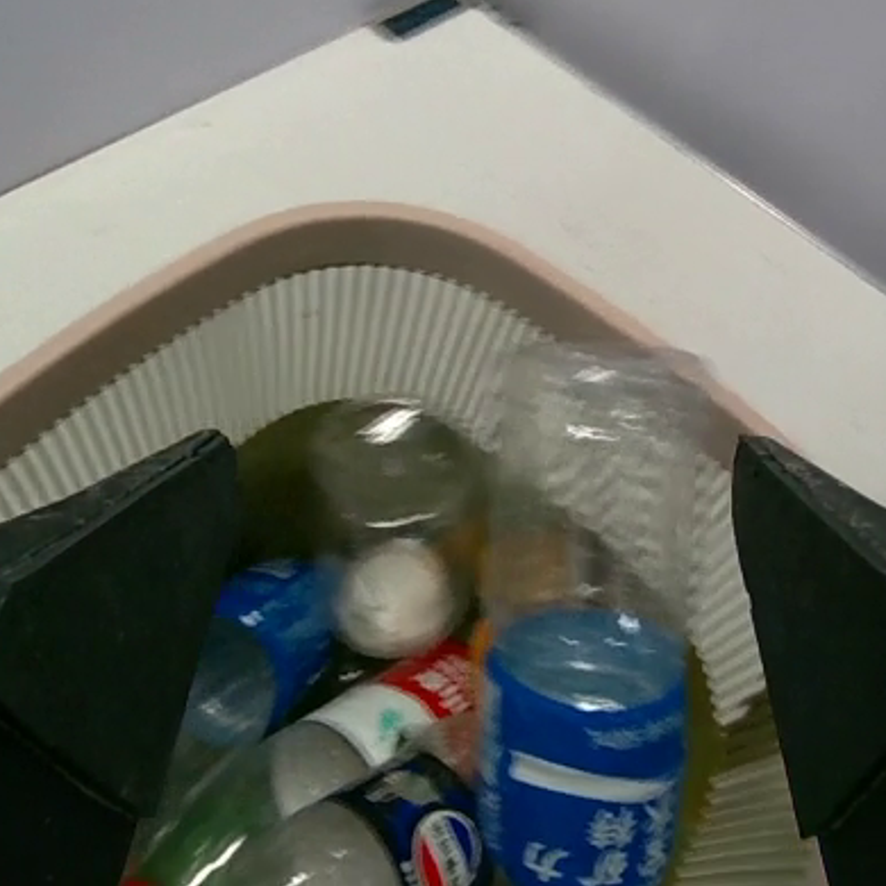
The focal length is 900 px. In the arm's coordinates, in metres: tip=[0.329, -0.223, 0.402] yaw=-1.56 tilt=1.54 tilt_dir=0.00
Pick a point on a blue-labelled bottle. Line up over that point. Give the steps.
Blue-labelled bottle: at (582, 759)
Going straight down, the gripper lands at: (350, 774)
Error right in the image: about 0.057 m
Error up in the image: about -0.016 m
Image right, in the arm's axes = (cos(yaw), sin(yaw)) = (cos(-1.56), sin(-1.56)) = (0.011, -1.000)
Image up, in the arm's axes = (-sin(yaw), cos(yaw)) = (1.000, 0.011)
Move = error right * image right + error up * image up = 0.057 * (0.011, -1.000) + (-0.016) * (1.000, 0.011) = (-0.015, -0.057) m
Target = tip + move = (0.329, -0.223) + (-0.015, -0.057) = (0.314, -0.280) m
Length of the move = sqrt((-0.015)^2 + (-0.057)^2) = 0.059 m
Already lined up (within 0.02 m)? 0.059 >= 0.02, so no
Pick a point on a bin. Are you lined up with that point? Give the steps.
Bin: at (326, 301)
Going straight down, the gripper lands at: (350, 774)
Error right in the image: about -0.035 m
Error up in the image: about 0.130 m
Image right, in the arm's axes = (cos(yaw), sin(yaw)) = (cos(-1.56), sin(-1.56)) = (0.011, -1.000)
Image up, in the arm's axes = (-sin(yaw), cos(yaw)) = (1.000, 0.011)
Move = error right * image right + error up * image up = -0.035 * (0.011, -1.000) + 0.130 * (1.000, 0.011) = (0.130, 0.036) m
Target = tip + move = (0.329, -0.223) + (0.130, 0.036) = (0.459, -0.187) m
Length of the move = sqrt(0.130^2 + 0.036^2) = 0.135 m
Lined up (within 0.02 m)? 0.135 >= 0.02, so no
